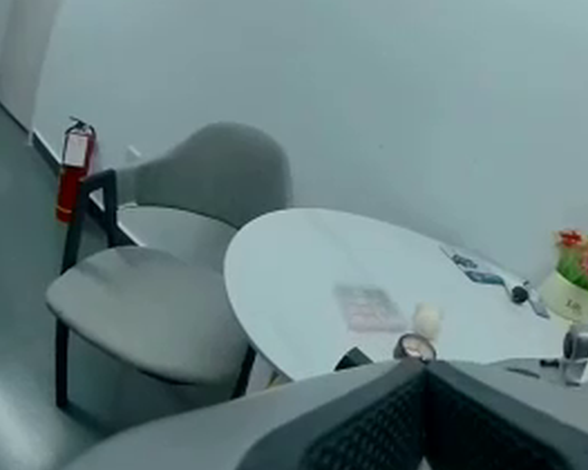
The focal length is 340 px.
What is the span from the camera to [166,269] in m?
0.925

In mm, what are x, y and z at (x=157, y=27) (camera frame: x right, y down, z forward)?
(-603, -799, 1269)

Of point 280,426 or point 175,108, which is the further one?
point 175,108

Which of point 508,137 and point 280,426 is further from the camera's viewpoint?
point 508,137

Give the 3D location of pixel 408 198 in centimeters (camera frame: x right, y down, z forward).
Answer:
(29.0, -9.4, 83.4)

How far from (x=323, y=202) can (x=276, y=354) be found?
672 mm

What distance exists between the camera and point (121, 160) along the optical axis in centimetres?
150.6

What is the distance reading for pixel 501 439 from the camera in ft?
0.211

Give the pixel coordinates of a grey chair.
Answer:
[166,274]

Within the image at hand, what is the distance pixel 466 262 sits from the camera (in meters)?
0.697

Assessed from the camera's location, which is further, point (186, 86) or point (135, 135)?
point (135, 135)

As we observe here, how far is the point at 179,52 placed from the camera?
120.8 centimetres

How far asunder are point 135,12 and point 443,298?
1.666 metres

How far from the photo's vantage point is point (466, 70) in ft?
2.235

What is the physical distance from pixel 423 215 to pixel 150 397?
100.6 centimetres

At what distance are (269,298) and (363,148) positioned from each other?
0.586 meters

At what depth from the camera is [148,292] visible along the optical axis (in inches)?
32.61

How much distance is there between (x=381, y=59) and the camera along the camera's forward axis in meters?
0.795
